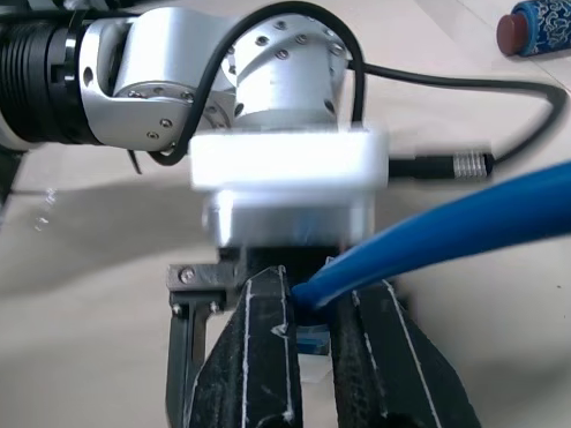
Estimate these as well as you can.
(1) Compute the depth of point (37,357) in camera coordinates.
(A) 21 centimetres
(B) 11 centimetres
Solution: A
(2) Compute the depth of point (99,186) in camera coordinates.
(A) 30 centimetres
(B) 15 centimetres
(C) 61 centimetres
Solution: A
(3) Compute the depth of point (475,47) in camera coordinates.
(A) 23 centimetres
(B) 36 centimetres
(C) 56 centimetres
Solution: B
(4) Compute the depth of point (568,329) in camera coordinates.
(A) 12 centimetres
(B) 8 centimetres
(C) 19 centimetres
(D) 5 centimetres
Solution: C
